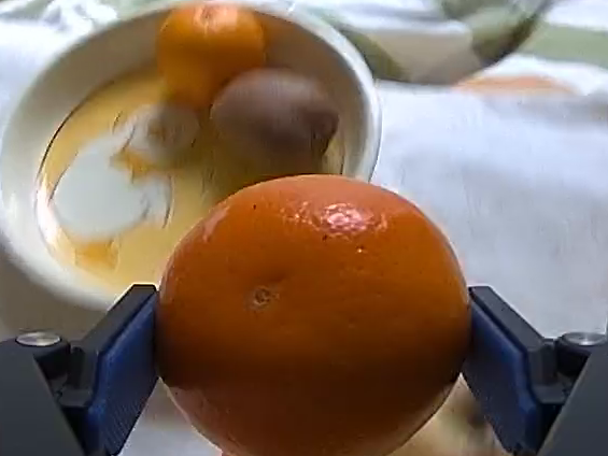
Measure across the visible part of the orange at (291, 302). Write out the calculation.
Actual size ≈ 4.7 cm
Edge pixels: (206, 217), (417, 428)
Size in pixels = sqrt((417 - 206)^2 + (428 - 217)^2) = 298 px
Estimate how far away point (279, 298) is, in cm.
11.4
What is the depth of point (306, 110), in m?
0.371
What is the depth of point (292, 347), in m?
0.112
